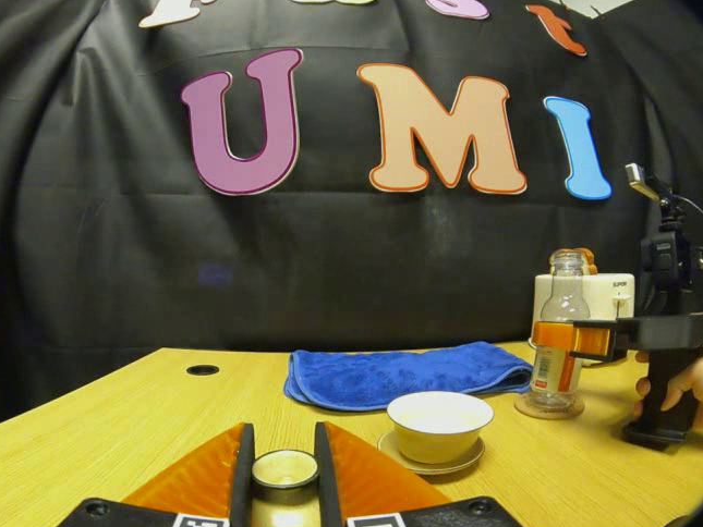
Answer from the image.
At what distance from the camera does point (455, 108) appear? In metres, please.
Approximately 0.622 m.
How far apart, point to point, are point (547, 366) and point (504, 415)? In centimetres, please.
Approximately 8.0 cm.
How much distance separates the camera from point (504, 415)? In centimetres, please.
Approximately 33.4 cm.
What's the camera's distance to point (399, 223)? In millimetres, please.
Approximately 637 mm.
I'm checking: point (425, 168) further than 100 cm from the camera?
No.
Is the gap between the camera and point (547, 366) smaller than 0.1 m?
No.
